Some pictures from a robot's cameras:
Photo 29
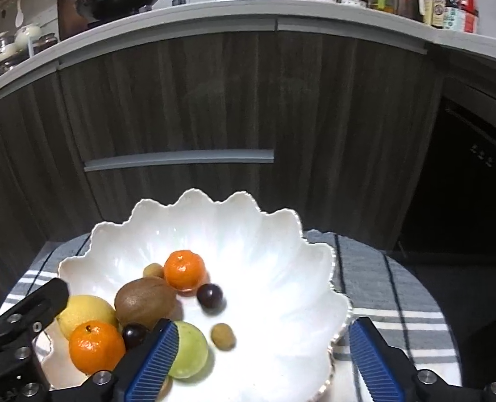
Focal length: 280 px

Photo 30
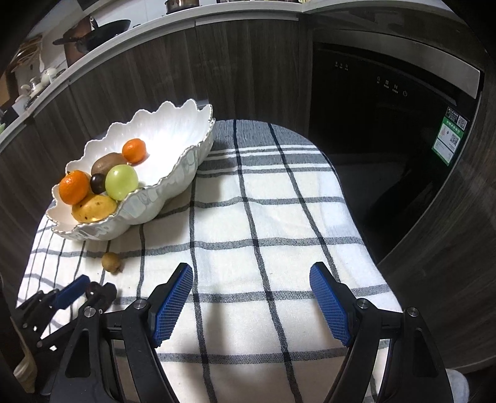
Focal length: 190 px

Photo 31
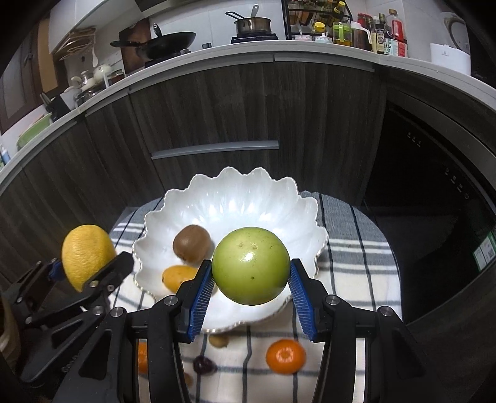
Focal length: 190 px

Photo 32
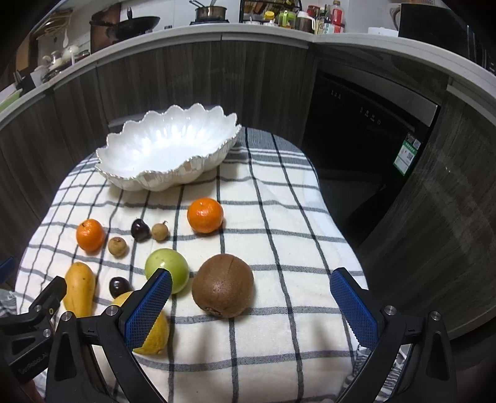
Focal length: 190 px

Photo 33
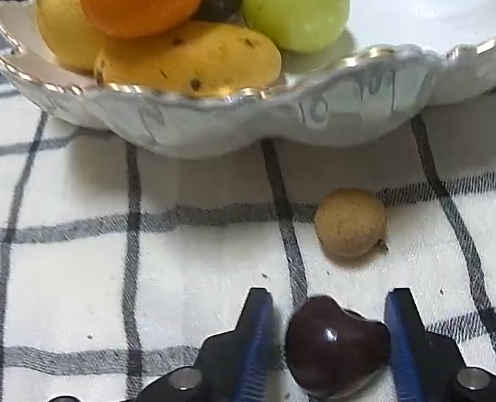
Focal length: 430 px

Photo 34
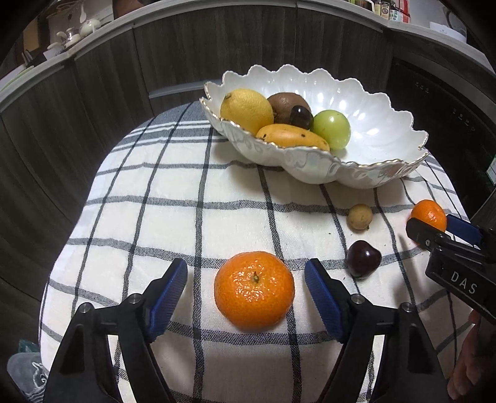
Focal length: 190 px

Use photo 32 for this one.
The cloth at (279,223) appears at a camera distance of 264 millimeters.
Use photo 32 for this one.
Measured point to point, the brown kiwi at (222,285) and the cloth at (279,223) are 136 millimeters apart.
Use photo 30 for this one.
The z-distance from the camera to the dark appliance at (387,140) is 311 millimeters.
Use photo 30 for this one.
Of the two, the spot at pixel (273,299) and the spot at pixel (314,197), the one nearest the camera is the spot at pixel (273,299).
